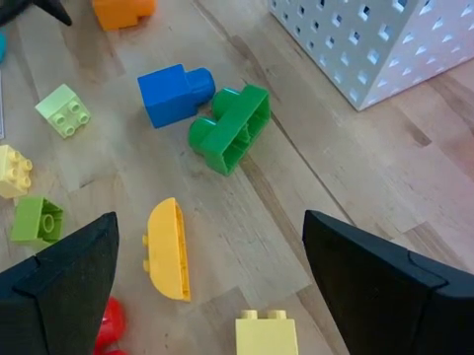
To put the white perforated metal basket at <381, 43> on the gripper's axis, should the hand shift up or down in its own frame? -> up
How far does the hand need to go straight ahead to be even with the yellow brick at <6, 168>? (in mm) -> 136 mm
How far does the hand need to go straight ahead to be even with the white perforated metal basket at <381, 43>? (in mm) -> 118 mm
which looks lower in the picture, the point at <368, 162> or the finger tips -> the finger tips
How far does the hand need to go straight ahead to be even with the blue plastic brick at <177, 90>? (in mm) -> 162 mm
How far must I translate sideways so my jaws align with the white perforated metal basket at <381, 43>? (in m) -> 0.109 m to the right
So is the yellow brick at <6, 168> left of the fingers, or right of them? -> left
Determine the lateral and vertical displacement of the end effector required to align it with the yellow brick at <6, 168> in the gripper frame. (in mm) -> 151 mm to the left / 25 mm down
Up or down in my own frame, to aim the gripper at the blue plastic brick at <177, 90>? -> up
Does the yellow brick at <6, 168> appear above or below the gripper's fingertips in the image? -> above
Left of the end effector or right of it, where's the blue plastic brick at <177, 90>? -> left
